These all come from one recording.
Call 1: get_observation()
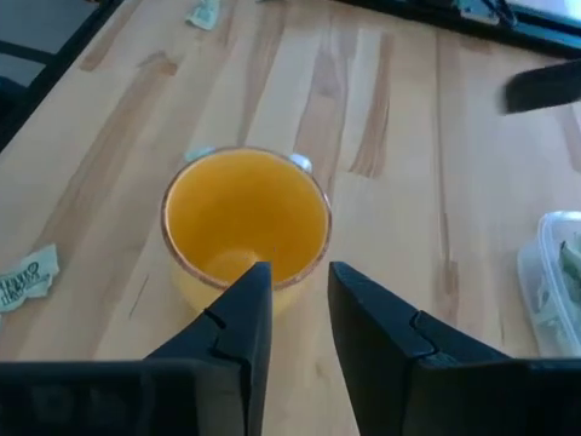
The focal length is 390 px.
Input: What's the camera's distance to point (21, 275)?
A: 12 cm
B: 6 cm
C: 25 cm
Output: C
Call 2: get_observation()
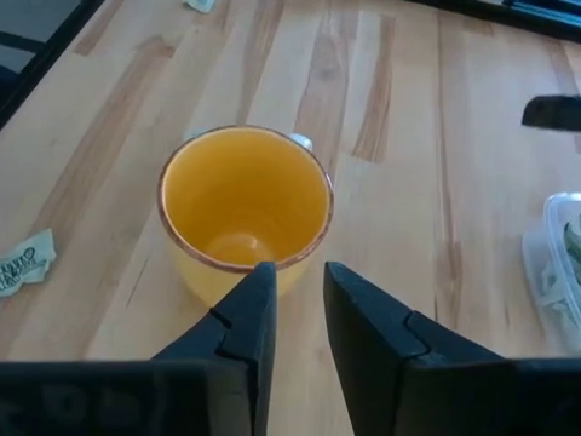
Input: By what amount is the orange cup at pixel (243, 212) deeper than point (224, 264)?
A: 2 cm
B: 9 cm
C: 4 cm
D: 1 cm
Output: B
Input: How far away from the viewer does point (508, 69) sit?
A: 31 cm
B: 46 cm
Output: B
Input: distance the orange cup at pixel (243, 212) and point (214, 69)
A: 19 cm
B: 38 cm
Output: A
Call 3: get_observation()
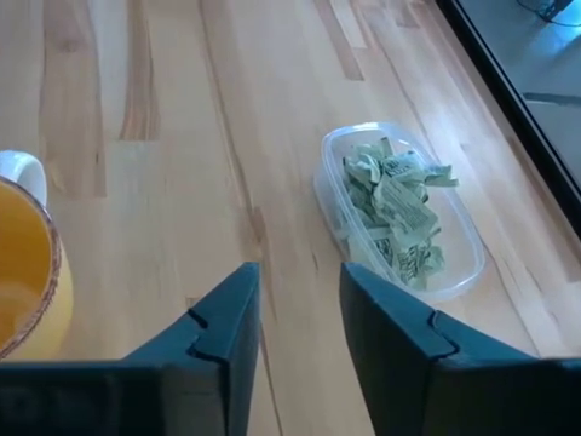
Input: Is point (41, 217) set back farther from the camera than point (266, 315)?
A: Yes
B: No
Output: B
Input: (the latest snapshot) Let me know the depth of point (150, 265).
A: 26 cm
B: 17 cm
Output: A
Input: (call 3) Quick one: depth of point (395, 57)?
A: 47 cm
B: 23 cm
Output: A
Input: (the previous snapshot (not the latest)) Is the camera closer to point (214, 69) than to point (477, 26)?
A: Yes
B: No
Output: A
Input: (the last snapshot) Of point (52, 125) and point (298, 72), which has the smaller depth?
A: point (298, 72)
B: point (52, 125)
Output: B
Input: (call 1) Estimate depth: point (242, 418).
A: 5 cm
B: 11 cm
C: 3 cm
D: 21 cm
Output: A
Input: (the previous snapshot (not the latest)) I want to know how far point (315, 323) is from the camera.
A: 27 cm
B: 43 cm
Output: A
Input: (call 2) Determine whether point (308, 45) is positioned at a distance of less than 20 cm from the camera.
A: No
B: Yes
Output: A
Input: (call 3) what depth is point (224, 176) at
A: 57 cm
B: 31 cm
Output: B
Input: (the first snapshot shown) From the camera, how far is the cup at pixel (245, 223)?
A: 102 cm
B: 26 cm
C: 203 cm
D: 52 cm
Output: B
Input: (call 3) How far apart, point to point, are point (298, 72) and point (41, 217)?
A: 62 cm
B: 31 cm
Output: B
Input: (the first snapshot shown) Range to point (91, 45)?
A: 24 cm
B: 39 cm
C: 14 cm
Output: B
